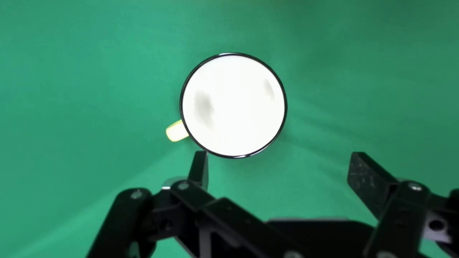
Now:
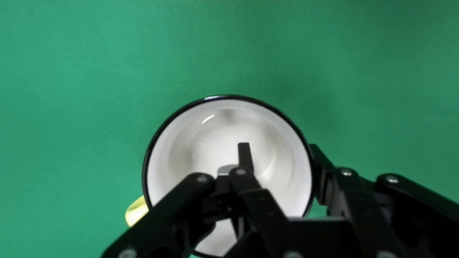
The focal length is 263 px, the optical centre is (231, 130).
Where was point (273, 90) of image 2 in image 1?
[269, 51]
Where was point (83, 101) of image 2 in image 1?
[131, 54]
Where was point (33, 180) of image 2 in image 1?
[96, 109]
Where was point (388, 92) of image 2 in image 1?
[357, 56]
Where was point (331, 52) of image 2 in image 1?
[315, 23]
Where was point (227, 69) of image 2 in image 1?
[236, 33]
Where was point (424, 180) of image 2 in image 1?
[379, 125]
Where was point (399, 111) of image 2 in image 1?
[365, 72]
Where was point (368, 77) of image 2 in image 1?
[343, 44]
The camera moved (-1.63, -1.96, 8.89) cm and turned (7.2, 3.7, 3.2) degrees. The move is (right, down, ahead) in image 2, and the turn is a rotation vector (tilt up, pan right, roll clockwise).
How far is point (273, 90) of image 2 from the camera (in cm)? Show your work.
In image 1: (269, 51)
Lens distortion: small
With the camera's turn undone = (269, 51) rotated by (-7.2, -3.7, -3.2) degrees = (248, 85)
Shift in x = 248 - 273 = -25 px
Pixels from centre = 248 - 231 = 17 px
Depth = (focal length * move right - pixels from centre * move ahead) / shift = (263 * (-1.63) - 17 * 8.89) / (-25) = (-428.69 - 151.13) / (-25) = -579.82 / (-25) = 23.2 cm
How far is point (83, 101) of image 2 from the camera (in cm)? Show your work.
In image 1: (131, 54)
Lens distortion: small
With the camera's turn undone = (131, 54) rotated by (-7.2, -3.7, -3.2) degrees = (111, 93)
Shift in x = 111 - 83 = 28 px
Pixels from centre = 111 - 231 = -120 px
Depth = (focal length * move right - pixels from centre * move ahead) / shift = (263 * (-1.63) - (-120) * 8.89) / 28 = (-428.69 - (-1066.8)) / 28 = 638.11 / 28 = 22.8 cm
